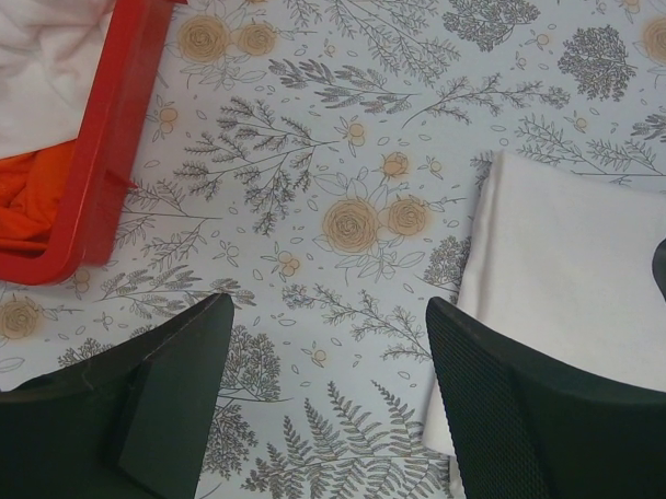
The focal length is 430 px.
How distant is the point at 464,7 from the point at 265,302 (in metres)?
0.272

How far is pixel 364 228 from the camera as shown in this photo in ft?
1.003

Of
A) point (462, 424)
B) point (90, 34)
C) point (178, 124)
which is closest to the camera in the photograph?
point (462, 424)

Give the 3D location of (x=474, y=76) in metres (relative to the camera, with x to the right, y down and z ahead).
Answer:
(0.107, -0.131, 0.325)

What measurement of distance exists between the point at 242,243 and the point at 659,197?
28.6 centimetres

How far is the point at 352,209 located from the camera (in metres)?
0.307

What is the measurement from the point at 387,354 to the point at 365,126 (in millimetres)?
164

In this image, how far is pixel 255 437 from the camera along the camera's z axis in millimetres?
283

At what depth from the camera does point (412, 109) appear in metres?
0.320

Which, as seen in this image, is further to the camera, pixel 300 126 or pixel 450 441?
pixel 300 126

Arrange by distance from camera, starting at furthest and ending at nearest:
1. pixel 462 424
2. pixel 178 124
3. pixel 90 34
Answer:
pixel 178 124 → pixel 90 34 → pixel 462 424

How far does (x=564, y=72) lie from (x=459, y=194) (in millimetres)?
129

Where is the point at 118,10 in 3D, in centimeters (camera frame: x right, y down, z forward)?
(-12.1, -13.6, 24.1)

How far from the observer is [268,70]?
12.65 inches

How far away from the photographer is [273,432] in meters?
0.284

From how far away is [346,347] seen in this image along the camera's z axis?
29.3 centimetres

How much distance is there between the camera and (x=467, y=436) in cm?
10.4

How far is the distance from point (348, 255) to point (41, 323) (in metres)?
0.217

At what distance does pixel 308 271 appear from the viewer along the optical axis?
0.300 metres

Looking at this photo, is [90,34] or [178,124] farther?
[178,124]

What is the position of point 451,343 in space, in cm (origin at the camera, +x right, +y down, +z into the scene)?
(3.2, 2.5, 11.6)

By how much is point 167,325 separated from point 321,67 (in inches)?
10.44
